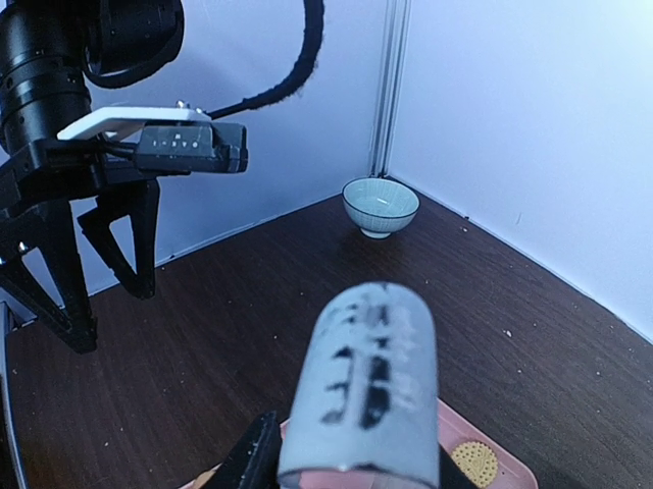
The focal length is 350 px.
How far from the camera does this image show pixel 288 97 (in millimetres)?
495

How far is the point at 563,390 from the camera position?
0.308m

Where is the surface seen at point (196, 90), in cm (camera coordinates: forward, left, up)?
(39.4, 17.4, 19.7)

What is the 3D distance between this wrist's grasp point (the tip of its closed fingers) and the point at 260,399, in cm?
23.4

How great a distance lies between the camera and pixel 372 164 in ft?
2.324

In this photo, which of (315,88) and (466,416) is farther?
(315,88)

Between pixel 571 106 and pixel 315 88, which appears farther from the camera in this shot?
pixel 315 88

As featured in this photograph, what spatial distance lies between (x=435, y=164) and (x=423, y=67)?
0.598 ft

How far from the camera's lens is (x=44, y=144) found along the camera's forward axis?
0.110 meters

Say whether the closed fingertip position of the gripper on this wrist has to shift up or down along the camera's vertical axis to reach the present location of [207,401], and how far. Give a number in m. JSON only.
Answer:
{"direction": "down", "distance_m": 0.095}

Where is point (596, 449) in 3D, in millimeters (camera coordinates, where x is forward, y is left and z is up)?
(244, -279, -219)

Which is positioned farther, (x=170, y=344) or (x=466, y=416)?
(x=170, y=344)

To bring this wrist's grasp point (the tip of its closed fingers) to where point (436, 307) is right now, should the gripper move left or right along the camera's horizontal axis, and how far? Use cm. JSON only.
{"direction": "right", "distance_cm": 12.6}

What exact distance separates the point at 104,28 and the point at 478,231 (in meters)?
0.562

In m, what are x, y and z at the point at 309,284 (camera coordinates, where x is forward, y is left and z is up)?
(0.424, 0.027, -0.052)

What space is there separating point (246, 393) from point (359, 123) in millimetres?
508

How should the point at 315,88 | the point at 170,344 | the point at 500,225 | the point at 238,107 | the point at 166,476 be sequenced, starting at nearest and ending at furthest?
1. the point at 166,476
2. the point at 170,344
3. the point at 238,107
4. the point at 315,88
5. the point at 500,225

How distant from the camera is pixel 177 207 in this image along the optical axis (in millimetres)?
459

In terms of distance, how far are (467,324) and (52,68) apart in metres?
0.450

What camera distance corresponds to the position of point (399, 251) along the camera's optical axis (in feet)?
1.611

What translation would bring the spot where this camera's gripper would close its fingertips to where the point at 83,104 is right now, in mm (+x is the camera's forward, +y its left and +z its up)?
(55, 139, 131)

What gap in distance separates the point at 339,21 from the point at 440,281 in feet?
1.398

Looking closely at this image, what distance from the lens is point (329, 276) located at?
1.433ft

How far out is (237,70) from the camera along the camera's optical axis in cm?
41.8

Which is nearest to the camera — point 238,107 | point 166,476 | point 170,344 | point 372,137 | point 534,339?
point 166,476

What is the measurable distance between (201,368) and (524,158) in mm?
532

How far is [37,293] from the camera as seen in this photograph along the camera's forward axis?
125 mm
